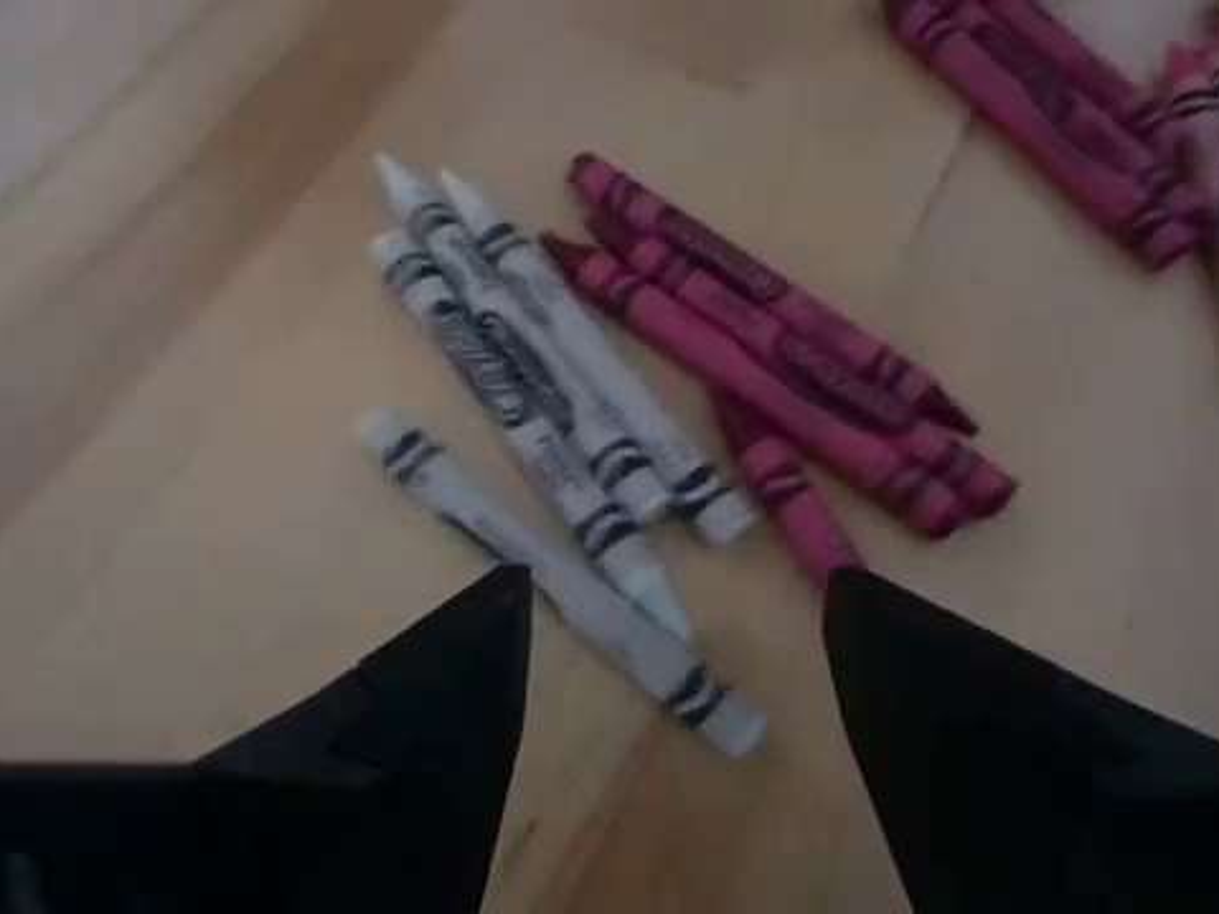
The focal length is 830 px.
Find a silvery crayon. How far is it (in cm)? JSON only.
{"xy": [709, 503], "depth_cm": 13.7}
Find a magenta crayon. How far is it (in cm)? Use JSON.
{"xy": [890, 478], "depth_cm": 14.0}
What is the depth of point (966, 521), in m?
0.143
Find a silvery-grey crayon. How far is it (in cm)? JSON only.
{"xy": [618, 633], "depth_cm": 13.1}
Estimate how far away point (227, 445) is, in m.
0.144
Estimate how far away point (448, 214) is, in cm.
15.8
